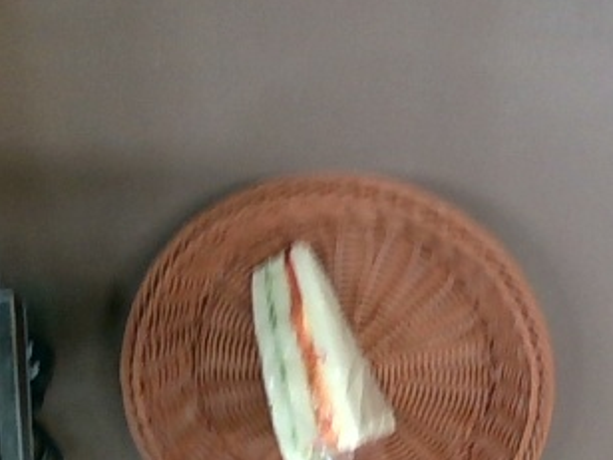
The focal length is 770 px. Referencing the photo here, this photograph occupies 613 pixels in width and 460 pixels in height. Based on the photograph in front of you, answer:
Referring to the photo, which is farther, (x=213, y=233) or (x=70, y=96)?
(x=70, y=96)

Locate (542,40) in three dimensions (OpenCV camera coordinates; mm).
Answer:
(157, -126, 505)

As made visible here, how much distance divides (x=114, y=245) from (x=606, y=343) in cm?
36.5

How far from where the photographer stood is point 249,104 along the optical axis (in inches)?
21.44

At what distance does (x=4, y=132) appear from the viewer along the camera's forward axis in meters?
0.575

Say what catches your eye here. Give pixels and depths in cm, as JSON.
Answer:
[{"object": "basket", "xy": [448, 333], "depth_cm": 53.9}, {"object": "sandwich", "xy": [313, 363], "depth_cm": 47.5}]

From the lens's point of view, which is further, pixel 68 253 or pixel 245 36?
pixel 68 253

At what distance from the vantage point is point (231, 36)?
1.762 ft

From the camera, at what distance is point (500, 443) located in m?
0.527

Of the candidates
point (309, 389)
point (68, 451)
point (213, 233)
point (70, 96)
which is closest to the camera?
point (309, 389)

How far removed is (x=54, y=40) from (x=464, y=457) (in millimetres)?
408

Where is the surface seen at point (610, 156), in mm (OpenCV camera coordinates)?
(209, -51, 513)

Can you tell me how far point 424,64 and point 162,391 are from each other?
0.291m

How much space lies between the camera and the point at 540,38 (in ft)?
1.657

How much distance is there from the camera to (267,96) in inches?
21.31

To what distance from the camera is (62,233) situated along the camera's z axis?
0.584 m

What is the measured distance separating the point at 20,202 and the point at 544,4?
389 millimetres

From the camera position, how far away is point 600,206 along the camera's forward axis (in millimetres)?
520
